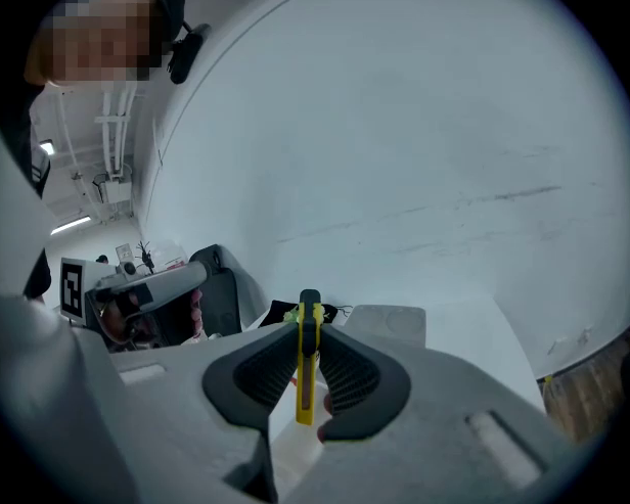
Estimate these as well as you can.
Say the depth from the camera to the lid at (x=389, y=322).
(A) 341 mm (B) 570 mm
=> A
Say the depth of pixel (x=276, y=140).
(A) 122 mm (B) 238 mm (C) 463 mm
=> C
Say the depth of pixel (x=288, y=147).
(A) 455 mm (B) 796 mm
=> A
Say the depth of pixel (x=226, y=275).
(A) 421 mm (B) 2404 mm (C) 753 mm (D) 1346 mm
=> C
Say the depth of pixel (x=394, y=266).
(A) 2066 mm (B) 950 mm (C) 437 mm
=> C
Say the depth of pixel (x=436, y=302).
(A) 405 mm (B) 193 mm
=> A
